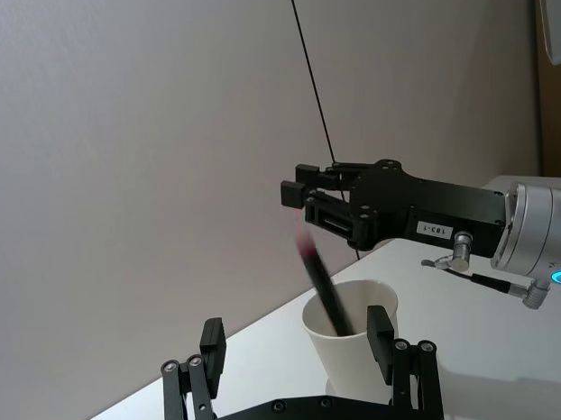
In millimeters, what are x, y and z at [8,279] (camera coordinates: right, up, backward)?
(-289, -74, -376)

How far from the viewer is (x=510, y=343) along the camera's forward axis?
0.37m

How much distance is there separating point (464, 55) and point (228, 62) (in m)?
0.48

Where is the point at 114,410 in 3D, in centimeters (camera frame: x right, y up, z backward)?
(-20.7, -24.9, -44.0)

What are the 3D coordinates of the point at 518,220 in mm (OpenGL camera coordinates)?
(137, -6, -203)

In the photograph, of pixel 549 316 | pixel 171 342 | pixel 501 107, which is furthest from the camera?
pixel 501 107

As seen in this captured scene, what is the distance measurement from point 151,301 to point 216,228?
0.412 feet

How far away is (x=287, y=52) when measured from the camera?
0.50 m

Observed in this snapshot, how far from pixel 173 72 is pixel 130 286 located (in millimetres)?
270

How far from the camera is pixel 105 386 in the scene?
44.2 cm

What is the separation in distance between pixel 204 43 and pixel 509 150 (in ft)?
2.32

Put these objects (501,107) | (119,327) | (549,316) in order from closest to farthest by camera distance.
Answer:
(549,316) → (119,327) → (501,107)

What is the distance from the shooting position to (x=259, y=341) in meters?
0.49

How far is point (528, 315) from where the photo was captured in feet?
1.32

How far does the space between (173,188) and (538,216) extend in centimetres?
38.2

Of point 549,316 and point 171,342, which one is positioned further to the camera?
point 171,342

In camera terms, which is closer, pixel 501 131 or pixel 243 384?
pixel 243 384

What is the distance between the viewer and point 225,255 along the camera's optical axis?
50.3 cm

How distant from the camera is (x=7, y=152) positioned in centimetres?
36.1

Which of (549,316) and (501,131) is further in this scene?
(501,131)

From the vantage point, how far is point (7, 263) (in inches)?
14.70

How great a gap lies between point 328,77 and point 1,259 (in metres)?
0.48

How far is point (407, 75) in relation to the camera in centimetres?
61.4
